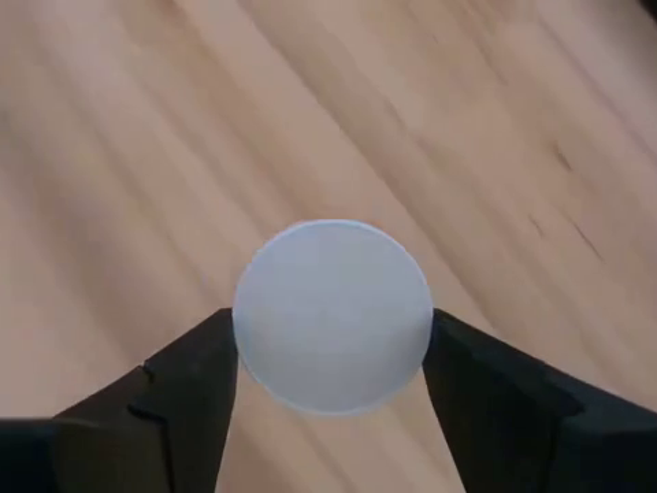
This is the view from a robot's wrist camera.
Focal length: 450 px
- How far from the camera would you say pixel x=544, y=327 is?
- ~19.9 centimetres.
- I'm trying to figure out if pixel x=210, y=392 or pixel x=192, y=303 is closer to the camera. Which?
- Pixel x=210, y=392.
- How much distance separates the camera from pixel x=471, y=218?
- ~19.9 centimetres.
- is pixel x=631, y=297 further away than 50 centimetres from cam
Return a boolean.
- False
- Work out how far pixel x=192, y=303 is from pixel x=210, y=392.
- ~13.0 centimetres.
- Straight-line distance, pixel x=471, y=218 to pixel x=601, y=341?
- ~7.7 centimetres.
